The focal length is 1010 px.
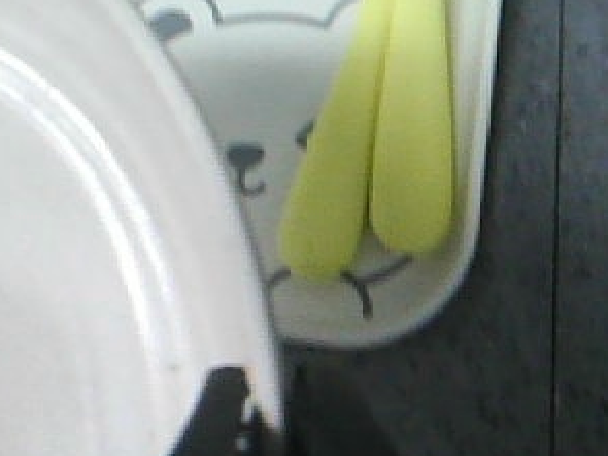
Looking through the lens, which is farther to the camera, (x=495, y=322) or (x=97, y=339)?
(x=495, y=322)

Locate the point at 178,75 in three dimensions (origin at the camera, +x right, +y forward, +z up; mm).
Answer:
(-16, 124, 19)

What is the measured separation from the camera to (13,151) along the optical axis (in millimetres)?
155

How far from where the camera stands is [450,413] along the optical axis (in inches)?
9.84

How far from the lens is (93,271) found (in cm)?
14.7

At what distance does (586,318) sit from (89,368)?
0.144m

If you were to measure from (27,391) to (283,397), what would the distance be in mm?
59

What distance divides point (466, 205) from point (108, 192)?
0.441 ft

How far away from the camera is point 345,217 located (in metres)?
0.263

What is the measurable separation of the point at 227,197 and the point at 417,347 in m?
0.143

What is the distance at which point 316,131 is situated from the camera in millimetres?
273

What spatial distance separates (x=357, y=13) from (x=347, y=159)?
0.160ft

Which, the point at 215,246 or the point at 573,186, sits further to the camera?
the point at 573,186

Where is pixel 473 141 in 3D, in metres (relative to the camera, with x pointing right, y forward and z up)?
(0.044, 0.265, 0.023)

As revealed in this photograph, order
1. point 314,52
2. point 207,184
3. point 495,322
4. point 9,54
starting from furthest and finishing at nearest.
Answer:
point 314,52 > point 495,322 > point 9,54 > point 207,184

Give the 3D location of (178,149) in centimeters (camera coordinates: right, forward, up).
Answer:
(-1.7, 13.5, 1.1)

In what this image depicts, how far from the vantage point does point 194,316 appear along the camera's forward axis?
0.135 m

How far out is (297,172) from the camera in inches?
10.68

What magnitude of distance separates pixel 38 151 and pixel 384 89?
134mm

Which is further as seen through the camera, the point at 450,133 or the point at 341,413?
the point at 450,133

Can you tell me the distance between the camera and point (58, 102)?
149 mm

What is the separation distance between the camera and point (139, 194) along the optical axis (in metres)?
0.143

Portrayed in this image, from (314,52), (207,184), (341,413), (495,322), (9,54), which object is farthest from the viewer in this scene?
(314,52)
